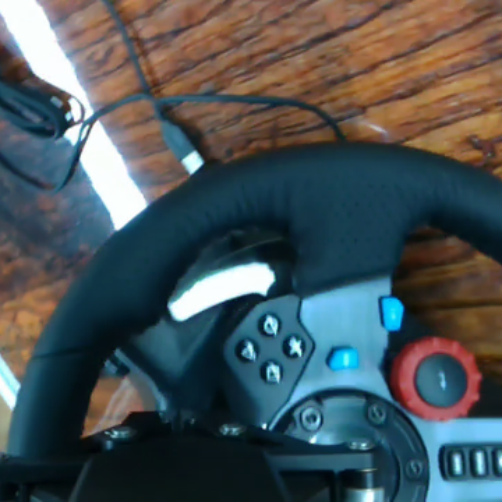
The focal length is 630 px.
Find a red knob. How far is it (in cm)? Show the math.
Pixel: (435, 375)
Edge pixels: (391, 372), (479, 385)
Span in the image = sqrt((479 - 391)^2 + (385 - 372)^2) = 89 px
True span ≈ 3.6 cm
Depth = focal length * true span / span in the image = 630 * 3.6 / 89 = 25.5 cm
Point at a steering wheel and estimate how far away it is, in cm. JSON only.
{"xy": [346, 195], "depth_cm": 25.2}
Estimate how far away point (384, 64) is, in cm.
33.1
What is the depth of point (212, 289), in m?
0.30
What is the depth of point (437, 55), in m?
0.32
